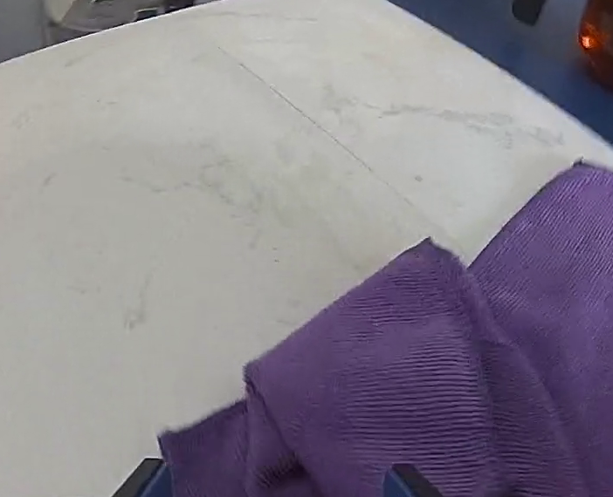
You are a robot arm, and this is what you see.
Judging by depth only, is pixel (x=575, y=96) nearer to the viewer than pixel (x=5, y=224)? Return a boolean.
false
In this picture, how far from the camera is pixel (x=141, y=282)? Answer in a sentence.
In camera coordinates, pixel (x=141, y=282) has a depth of 9.9 inches.
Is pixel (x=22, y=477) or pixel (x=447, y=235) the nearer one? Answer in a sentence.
Of pixel (x=22, y=477) and pixel (x=447, y=235), the camera is closer to pixel (x=22, y=477).
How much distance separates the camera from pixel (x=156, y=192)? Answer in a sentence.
From the viewpoint of this photo, pixel (x=156, y=192) is 11.5 inches away.
